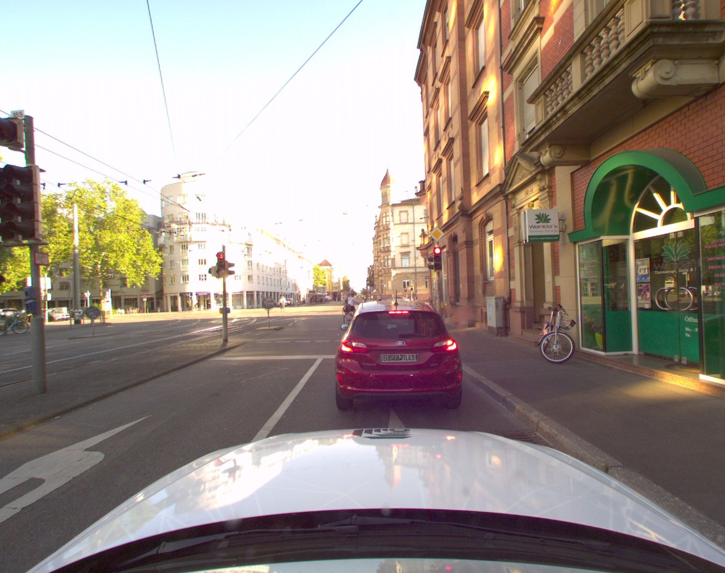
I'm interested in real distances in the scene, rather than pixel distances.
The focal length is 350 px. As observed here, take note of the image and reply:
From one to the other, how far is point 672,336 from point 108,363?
38.2 ft

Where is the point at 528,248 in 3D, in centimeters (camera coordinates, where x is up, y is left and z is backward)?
(109, -481, -1000)

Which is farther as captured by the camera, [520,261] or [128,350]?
[128,350]

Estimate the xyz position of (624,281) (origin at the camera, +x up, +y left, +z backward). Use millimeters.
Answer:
(93, -5195, -6730)

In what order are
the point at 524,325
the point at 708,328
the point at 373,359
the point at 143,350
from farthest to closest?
the point at 143,350, the point at 524,325, the point at 708,328, the point at 373,359

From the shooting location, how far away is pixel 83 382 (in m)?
6.42

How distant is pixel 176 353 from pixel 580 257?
33.9 ft

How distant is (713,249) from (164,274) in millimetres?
74487

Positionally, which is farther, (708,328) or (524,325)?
(524,325)

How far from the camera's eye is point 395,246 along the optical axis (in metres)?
62.9

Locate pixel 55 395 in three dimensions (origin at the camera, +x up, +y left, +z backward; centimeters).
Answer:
(-165, 467, -551)

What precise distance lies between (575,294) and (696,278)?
273 cm

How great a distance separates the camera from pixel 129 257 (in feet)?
181

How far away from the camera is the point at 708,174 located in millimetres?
4431

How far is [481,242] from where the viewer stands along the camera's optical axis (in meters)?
13.7

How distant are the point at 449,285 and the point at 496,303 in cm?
652

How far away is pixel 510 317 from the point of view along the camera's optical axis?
422 inches

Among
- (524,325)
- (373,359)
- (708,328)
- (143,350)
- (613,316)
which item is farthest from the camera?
(143,350)

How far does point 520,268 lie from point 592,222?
360 centimetres

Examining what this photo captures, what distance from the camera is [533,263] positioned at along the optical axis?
10014 millimetres

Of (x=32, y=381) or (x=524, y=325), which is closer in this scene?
(x=32, y=381)

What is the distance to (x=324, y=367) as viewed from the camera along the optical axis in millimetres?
7593

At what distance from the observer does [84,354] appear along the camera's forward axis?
1037cm
